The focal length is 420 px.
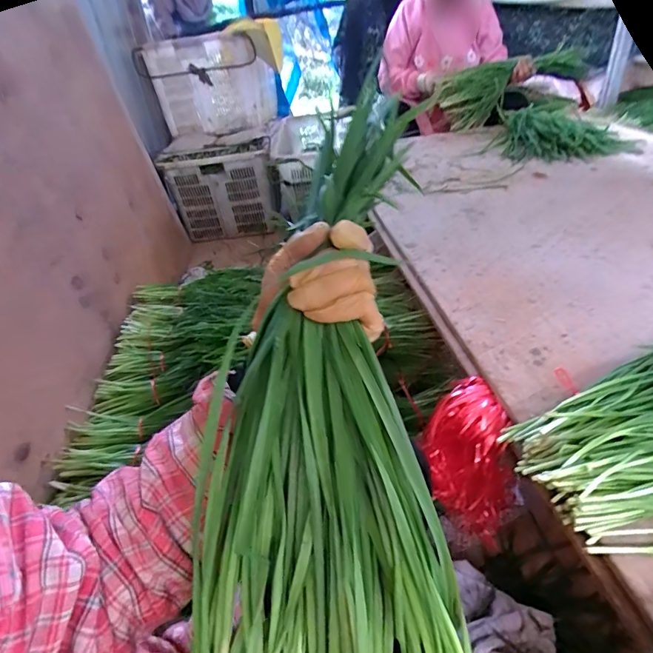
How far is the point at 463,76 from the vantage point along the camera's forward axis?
1.47 metres

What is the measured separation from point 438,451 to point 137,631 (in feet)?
1.28

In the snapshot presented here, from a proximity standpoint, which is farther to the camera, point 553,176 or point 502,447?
point 553,176

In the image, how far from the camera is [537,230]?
33.38 inches

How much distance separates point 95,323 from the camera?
3.120 feet

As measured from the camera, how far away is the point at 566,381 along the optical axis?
1.750 ft

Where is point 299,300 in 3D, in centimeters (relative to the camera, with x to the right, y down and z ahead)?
(-1.7, -1.7, 26.7)

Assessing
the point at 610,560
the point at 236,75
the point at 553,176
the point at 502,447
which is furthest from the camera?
the point at 236,75

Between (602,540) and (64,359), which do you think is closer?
(602,540)

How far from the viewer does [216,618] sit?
0.810ft

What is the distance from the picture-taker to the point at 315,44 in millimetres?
2435

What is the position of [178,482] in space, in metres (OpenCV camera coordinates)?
(-0.101, 0.106, 0.288)

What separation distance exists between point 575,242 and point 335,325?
0.71 m

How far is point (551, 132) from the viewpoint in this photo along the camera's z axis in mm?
1238

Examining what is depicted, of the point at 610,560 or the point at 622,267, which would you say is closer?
the point at 610,560

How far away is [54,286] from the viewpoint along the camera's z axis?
0.84 metres

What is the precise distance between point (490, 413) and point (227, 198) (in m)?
1.46

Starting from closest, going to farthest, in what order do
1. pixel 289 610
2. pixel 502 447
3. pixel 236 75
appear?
pixel 289 610
pixel 502 447
pixel 236 75

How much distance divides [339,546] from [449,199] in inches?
37.72

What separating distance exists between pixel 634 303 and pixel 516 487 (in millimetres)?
399

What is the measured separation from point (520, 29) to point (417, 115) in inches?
43.81

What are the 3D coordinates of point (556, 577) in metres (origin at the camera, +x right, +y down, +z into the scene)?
(0.384, 0.418, 0.708)

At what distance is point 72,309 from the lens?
883 millimetres
